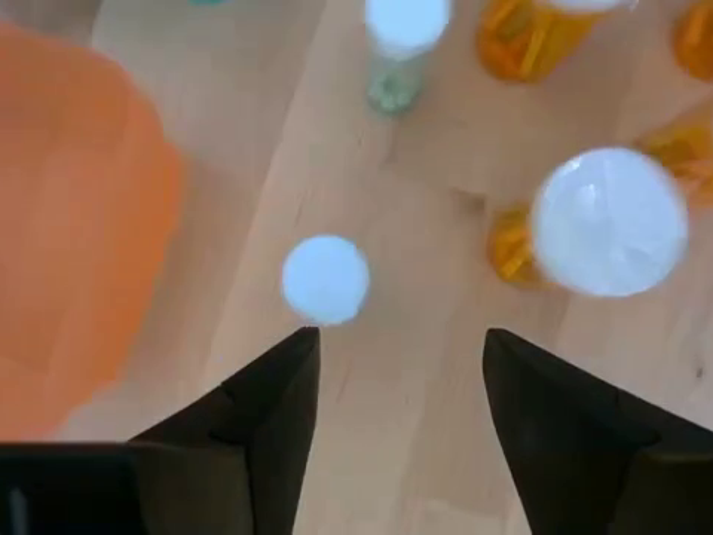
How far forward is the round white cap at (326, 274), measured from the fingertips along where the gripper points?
4.1 cm
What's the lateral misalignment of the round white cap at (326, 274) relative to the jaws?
left 2.0 cm
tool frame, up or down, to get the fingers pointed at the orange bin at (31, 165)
up
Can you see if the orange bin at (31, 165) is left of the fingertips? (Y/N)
Y
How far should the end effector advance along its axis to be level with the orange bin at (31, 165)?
11.3 cm
